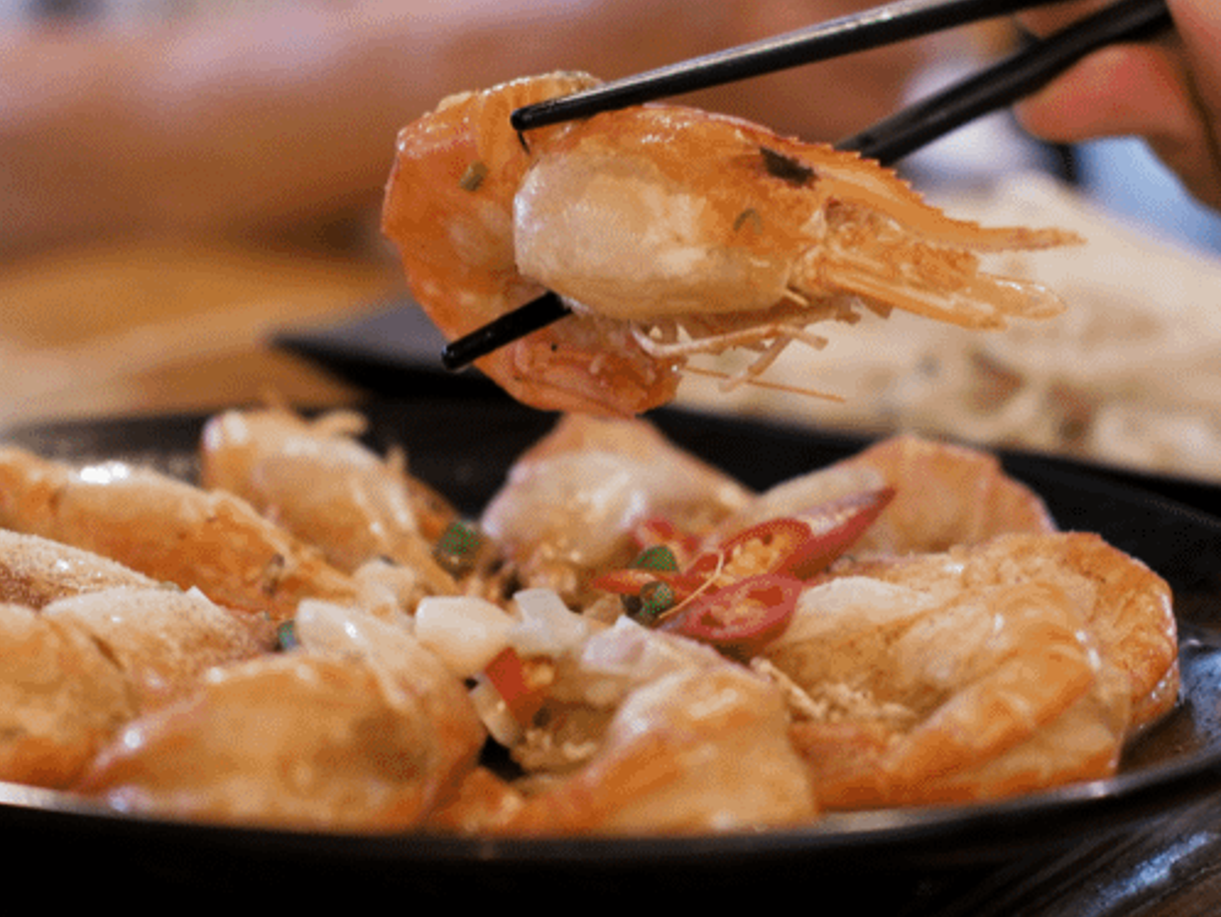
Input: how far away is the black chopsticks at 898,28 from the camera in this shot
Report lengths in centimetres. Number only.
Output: 39.3
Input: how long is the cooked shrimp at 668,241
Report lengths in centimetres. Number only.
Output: 9.0
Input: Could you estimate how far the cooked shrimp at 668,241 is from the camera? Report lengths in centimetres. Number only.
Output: 36.9
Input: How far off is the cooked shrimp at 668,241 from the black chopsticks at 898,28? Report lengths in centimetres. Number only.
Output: 5.1
